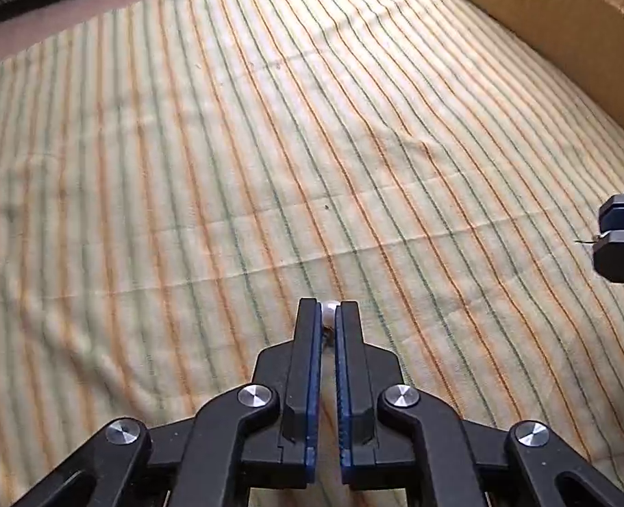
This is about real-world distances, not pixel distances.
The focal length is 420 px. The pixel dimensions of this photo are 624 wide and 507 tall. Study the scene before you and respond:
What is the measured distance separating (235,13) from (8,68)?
14.3 cm

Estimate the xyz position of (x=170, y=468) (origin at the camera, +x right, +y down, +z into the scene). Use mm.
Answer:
(-27, 41, 69)

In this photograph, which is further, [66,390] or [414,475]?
[66,390]

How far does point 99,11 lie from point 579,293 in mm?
312

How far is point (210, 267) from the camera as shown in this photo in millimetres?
141

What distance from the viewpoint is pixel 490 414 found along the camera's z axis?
0.121 m

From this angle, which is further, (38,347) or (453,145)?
(453,145)

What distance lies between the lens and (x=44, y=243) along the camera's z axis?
0.139m

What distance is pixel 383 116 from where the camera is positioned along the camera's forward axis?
0.177 m

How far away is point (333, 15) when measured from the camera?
21.5 cm

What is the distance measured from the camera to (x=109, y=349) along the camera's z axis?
0.406 feet

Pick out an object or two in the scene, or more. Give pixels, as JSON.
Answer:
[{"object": "pearl earring", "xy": [328, 313]}]

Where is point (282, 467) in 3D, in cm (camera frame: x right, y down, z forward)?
(-0.6, 4.0, 7.2)

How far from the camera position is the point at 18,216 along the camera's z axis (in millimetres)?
143

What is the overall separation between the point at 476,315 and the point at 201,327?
92 mm

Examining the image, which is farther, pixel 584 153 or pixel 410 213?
pixel 584 153

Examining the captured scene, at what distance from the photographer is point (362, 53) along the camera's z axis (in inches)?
7.88
